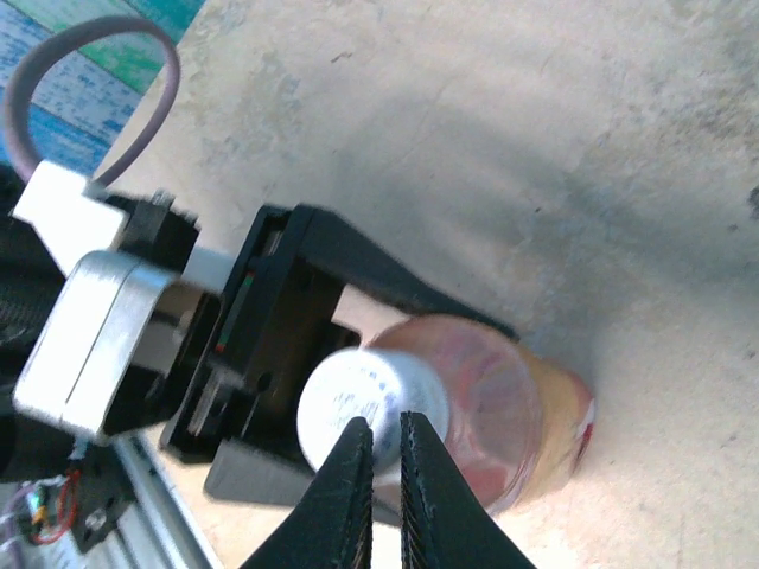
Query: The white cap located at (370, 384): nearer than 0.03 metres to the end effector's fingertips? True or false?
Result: true
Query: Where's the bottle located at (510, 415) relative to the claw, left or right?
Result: right
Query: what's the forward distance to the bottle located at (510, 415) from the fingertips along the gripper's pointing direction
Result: around 3 centimetres
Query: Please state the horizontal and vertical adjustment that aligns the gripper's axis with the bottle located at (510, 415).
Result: 4 centimetres right / 2 centimetres down
